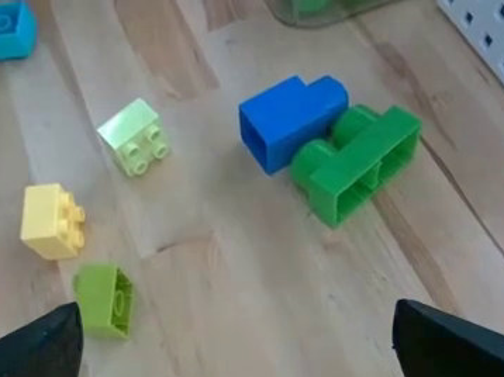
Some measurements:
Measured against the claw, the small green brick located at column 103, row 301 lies left.
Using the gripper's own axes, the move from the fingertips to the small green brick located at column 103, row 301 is 6.1 cm to the left, 4.5 cm down and 10.2 cm forward.
